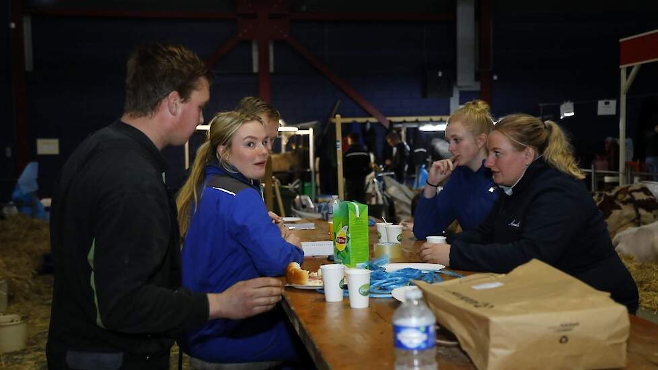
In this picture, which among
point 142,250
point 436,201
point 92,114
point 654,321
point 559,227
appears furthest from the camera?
point 92,114

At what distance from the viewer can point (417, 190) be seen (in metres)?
11.0

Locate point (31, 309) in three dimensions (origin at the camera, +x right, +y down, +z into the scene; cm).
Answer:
(-277, 116, 637)

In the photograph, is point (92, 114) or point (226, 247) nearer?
point (226, 247)

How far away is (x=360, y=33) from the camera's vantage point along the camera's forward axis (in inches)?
557

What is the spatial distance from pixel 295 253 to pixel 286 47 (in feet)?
38.4

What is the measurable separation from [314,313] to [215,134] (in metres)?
1.20

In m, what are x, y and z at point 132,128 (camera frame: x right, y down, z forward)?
(-0.52, -0.15, 1.80)

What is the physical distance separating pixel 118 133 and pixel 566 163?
1.57 m

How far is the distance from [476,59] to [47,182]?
900 cm

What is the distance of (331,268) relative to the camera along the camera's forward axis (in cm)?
212

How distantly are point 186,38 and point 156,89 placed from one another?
1236 cm

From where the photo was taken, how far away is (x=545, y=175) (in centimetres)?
244

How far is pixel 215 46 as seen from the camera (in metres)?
13.7

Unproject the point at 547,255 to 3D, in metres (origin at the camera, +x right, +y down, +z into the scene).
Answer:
(0.74, 0.24, 2.31)

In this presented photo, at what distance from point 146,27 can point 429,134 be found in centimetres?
596

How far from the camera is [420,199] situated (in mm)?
3609

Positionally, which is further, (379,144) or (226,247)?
(379,144)

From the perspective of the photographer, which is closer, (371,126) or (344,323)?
(344,323)

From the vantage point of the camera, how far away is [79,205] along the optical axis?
1664 millimetres

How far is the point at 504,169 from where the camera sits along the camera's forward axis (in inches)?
103

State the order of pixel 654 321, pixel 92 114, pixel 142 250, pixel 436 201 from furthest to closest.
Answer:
pixel 92 114, pixel 654 321, pixel 436 201, pixel 142 250

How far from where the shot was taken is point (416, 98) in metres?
14.2
